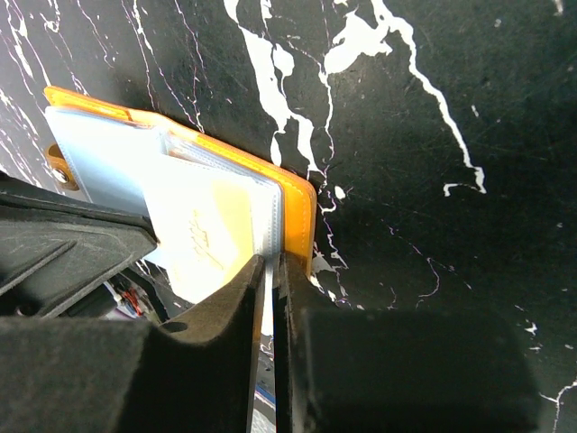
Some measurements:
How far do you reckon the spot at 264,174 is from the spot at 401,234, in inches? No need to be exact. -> Approximately 2 in.
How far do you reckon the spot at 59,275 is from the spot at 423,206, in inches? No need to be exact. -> Approximately 7 in.
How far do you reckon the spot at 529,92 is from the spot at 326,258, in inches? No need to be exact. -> Approximately 3 in.
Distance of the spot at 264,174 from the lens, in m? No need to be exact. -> Somewhere near 0.13 m.
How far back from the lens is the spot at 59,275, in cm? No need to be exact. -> 17 cm from the camera.
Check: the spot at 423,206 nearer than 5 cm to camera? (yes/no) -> no
